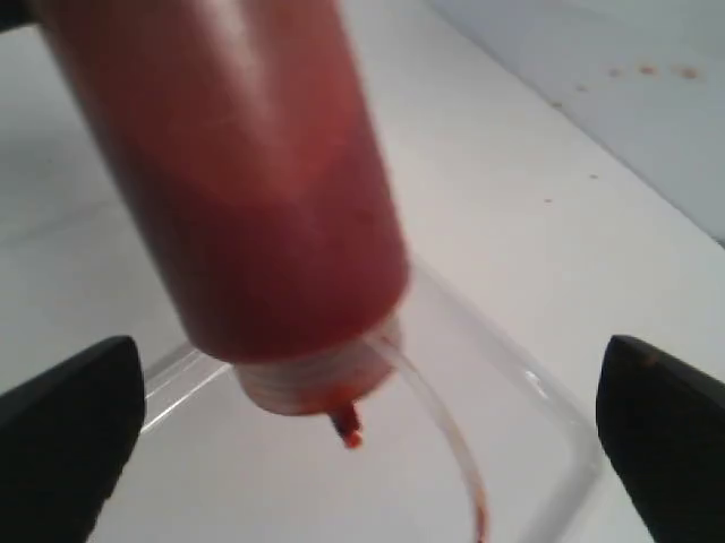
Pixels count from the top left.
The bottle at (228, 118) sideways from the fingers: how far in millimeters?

25 mm left.

